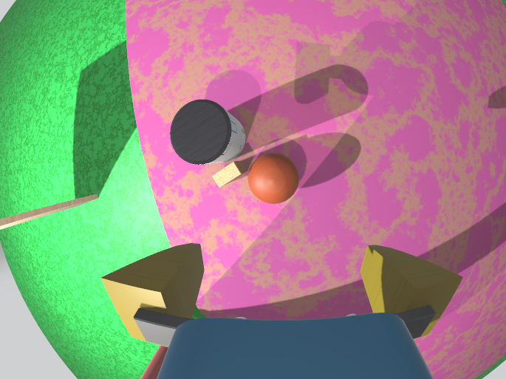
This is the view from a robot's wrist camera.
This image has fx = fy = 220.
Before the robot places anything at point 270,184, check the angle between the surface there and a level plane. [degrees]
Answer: 8
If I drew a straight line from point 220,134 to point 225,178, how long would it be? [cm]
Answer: 7.4
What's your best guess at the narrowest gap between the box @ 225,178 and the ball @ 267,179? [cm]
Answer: 0.6
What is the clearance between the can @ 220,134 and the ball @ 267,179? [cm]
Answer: 2.7
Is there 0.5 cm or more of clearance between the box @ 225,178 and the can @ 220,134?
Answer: yes
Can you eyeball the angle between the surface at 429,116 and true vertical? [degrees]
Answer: 90
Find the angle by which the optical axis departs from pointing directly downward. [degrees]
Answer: 11
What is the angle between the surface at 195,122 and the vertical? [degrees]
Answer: 90
